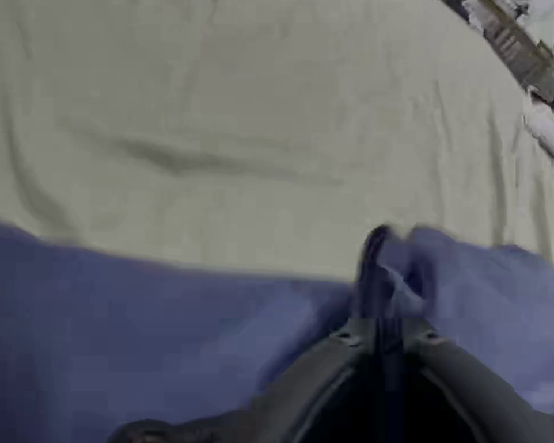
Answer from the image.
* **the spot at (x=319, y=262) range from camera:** 0.185 m.
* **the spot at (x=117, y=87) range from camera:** 0.172 m.
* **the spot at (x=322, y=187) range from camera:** 0.212 m.
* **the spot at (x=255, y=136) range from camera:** 0.206 m.
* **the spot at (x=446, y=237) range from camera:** 0.232 m.
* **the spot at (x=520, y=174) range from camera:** 0.396 m.
